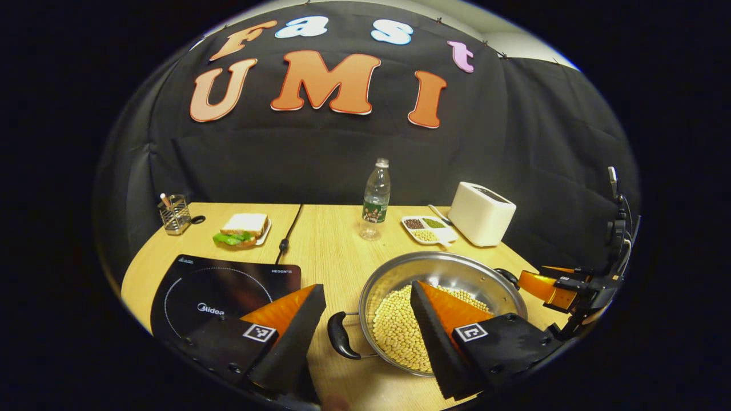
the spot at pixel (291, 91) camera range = 18.3in.
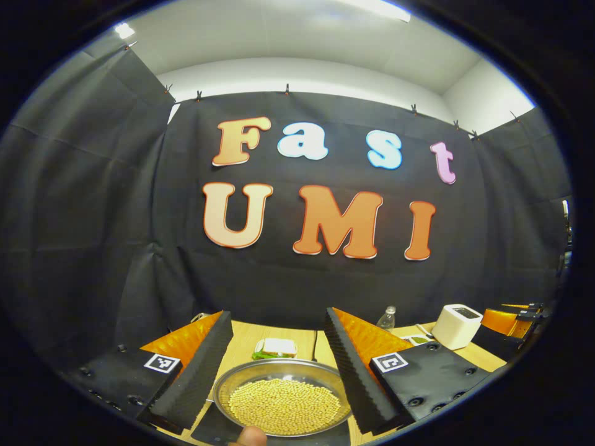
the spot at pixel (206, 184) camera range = 32.7in.
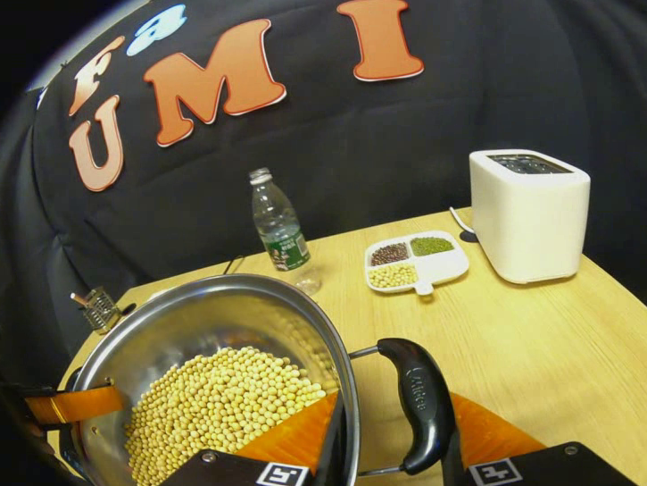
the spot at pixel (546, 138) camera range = 19.5in.
